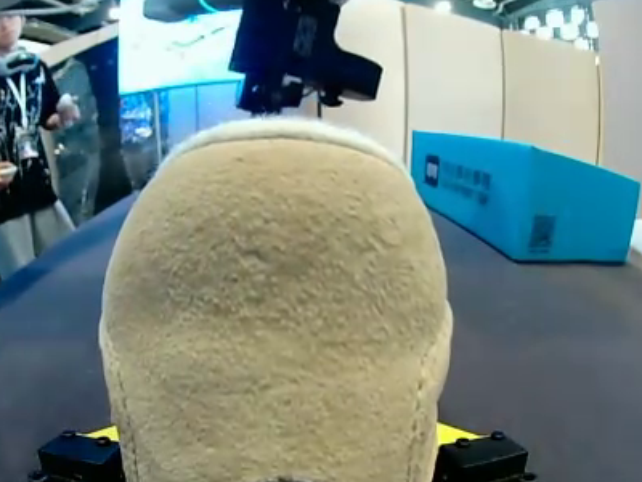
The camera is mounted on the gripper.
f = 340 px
- Estimate the true distance between the spot at [82, 458] and the spot at [511, 338]. No need to be exact.
- 260 mm
- Who is nearer to the camera, the spot at [82, 458] or the spot at [458, 322]?
- The spot at [82, 458]
- Please tell me the depth of the spot at [398, 428] as seen from the camera. No need to be exact.
- 54 mm
- Does the camera see the spot at [511, 338] at a greater distance than the spot at [93, 52]?
- No
- What's the distance from my viewpoint to the spot at [52, 142]? No need to be exact.
- 1869 mm
- How far does the camera sit from the spot at [140, 169]? No need to be exact.
- 1977 mm
